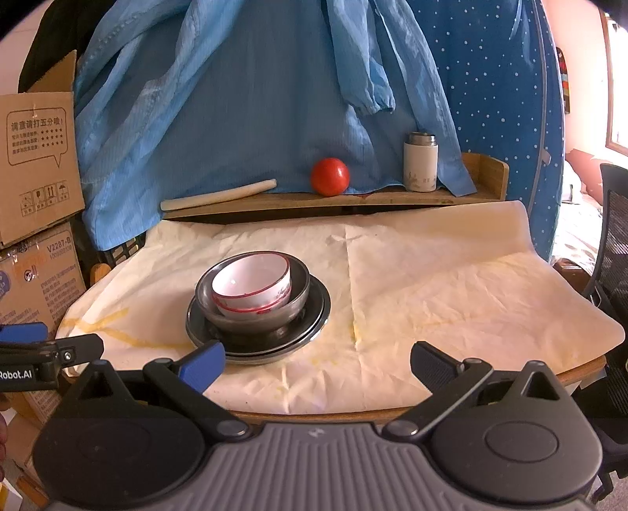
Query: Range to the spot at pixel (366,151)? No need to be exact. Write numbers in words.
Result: Fifty-one centimetres.
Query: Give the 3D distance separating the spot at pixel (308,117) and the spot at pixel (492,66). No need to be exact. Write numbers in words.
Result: Thirty-nine centimetres.
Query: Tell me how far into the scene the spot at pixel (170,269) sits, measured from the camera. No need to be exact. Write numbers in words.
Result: Forty-five centimetres.
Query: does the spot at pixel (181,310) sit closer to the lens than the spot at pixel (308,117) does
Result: Yes.
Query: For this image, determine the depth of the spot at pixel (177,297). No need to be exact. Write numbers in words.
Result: Thirty-eight centimetres.
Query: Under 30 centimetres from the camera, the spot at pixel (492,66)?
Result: No.
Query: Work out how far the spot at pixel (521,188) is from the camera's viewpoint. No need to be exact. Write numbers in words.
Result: Fifty centimetres.
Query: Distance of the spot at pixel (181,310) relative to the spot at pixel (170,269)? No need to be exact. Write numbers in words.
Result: Fourteen centimetres.
